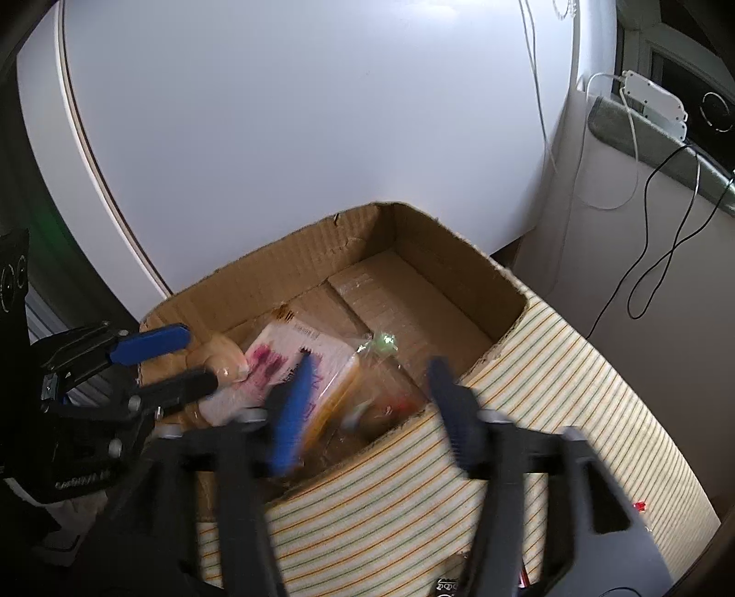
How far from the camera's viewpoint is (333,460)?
16.0 centimetres

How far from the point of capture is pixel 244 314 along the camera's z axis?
23.6 centimetres

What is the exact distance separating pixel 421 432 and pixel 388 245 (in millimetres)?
185

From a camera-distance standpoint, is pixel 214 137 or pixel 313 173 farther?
pixel 313 173

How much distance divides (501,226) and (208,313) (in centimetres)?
44.8

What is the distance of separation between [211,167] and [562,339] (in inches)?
12.40

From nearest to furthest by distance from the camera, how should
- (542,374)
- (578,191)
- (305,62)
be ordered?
(305,62) → (542,374) → (578,191)

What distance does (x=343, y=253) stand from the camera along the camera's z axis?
0.27 metres

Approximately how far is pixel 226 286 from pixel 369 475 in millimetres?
182

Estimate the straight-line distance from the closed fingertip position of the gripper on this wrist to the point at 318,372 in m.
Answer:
0.05

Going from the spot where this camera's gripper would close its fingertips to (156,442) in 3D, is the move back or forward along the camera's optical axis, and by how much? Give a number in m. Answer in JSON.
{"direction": "back", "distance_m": 0.073}

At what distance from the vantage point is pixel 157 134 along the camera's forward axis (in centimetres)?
12.3

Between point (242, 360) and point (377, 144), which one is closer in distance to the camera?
point (242, 360)

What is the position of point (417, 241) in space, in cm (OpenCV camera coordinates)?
(4.5, -4.4, 25.9)

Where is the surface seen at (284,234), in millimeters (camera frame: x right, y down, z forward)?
(-73, -47, 231)

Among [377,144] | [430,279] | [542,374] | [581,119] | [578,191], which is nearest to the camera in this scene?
[542,374]

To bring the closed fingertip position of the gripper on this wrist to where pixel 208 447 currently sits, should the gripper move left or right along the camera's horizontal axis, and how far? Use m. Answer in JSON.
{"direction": "left", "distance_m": 0.047}

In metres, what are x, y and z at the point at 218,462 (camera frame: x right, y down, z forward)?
(-0.038, 0.043, 0.053)

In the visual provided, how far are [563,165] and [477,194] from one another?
0.789 ft

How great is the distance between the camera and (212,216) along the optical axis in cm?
18.5

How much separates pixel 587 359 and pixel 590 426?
0.06m

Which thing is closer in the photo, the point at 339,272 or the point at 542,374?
the point at 542,374

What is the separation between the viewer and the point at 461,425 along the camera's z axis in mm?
77

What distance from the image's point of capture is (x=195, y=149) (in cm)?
14.7

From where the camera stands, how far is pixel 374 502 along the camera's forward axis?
143 millimetres

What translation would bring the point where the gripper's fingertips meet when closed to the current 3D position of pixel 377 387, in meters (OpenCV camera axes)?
(0.004, 0.035, 0.066)

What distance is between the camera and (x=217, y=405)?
6.04 inches
